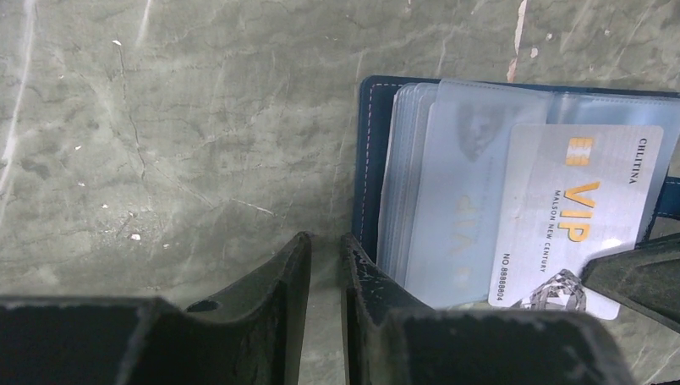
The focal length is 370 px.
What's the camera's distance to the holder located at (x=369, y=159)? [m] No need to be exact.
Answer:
0.14 m
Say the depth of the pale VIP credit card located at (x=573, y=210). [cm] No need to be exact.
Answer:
15 cm
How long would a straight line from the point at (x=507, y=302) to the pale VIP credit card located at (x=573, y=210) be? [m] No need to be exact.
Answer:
0.05 m
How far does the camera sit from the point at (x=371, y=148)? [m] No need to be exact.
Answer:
0.14 m
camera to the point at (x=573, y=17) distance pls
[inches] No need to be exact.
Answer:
6 in
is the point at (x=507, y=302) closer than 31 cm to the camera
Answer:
yes
